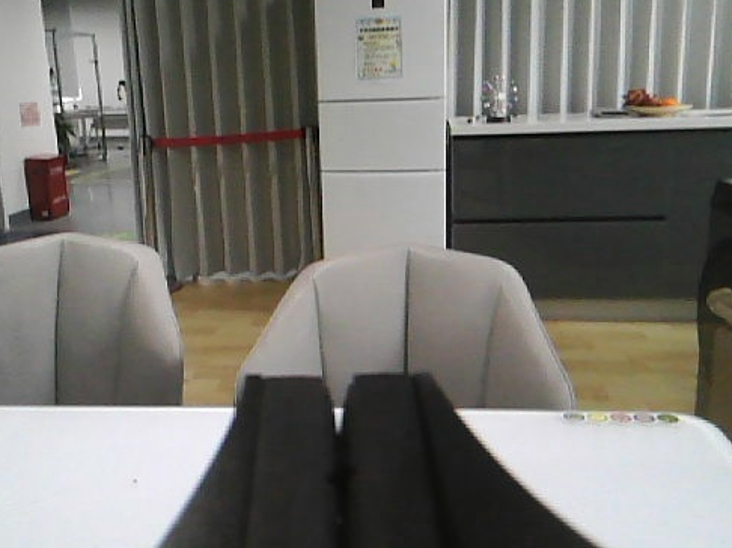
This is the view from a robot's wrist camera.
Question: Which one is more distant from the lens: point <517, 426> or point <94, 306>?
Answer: point <94, 306>

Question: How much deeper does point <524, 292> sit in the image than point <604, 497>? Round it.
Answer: 0.33 metres

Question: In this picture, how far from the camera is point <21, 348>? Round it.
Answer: 1.27 metres

